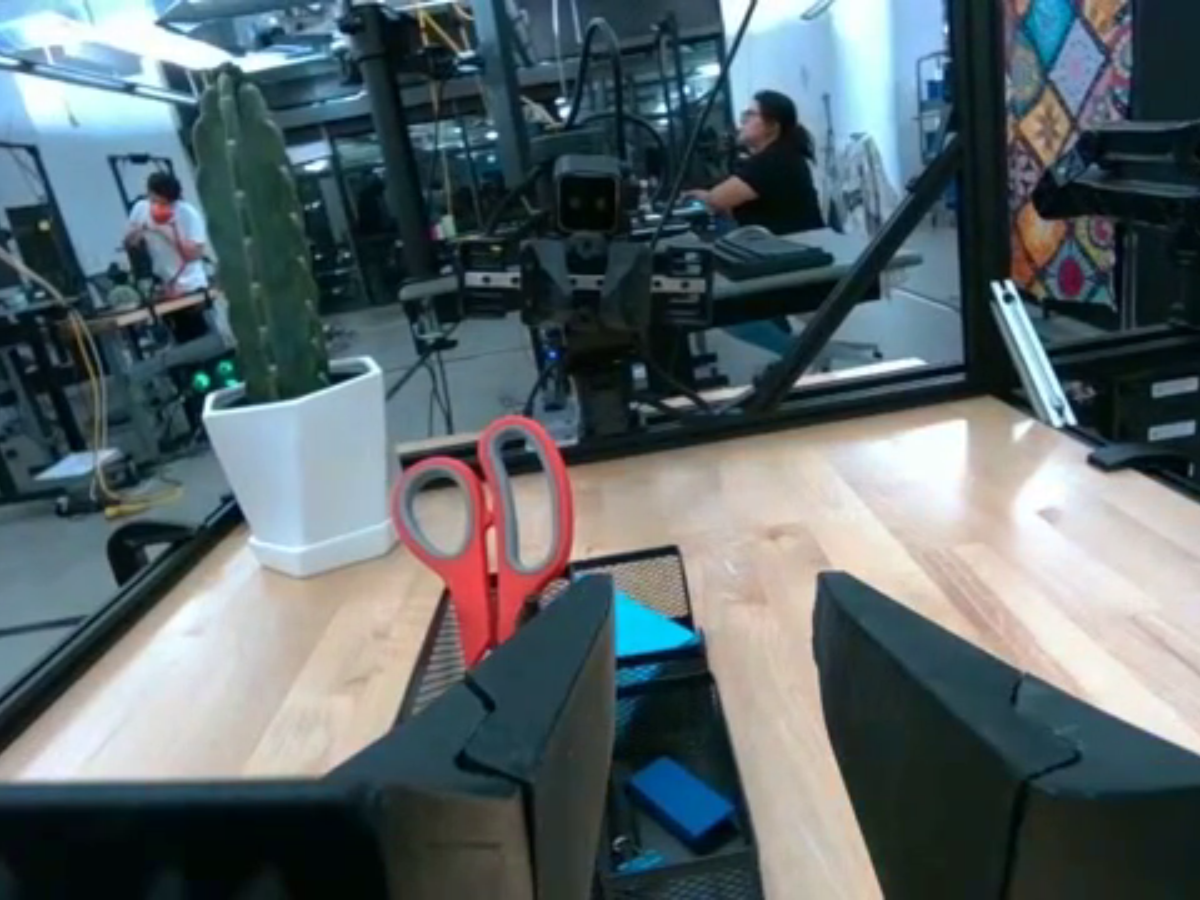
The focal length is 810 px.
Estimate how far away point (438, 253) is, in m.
1.32
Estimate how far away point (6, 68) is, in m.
4.57
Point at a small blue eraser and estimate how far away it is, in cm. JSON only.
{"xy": [683, 803], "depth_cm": 32.2}
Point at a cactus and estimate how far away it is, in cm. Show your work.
Location: (243, 166)
Edge pixels: (210, 243), (300, 223)
Size in the image = √((300 - 210)² + (243 - 223)²) = 92 px
Real size ≈ 6.7 cm
Distance = focal length · real size / size in the image = 810 · 6.7 / 92 = 59.0 cm
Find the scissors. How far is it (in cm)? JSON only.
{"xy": [493, 608], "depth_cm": 32.9}
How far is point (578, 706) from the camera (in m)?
0.07
